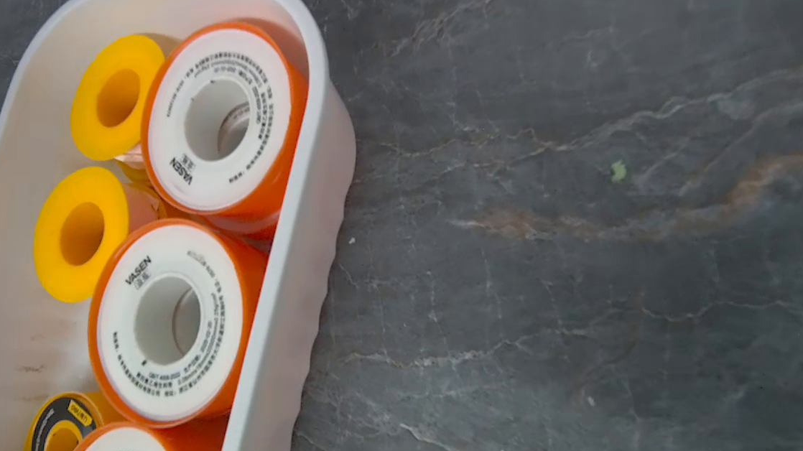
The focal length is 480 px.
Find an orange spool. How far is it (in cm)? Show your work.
Location: (230, 92)
Endpoints: (199, 215), (245, 23)
Size in pixels = sqrt((245 - 199)^2 + (215 - 23)^2) = 197 px
Real size: about 7.2 cm
Distance = focal length * real size / size in pixels = 480 * 7.2 / 197 = 17.5 cm
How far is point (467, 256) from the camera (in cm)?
19.3
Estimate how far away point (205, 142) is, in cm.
19.9
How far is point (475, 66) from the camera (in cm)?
20.7
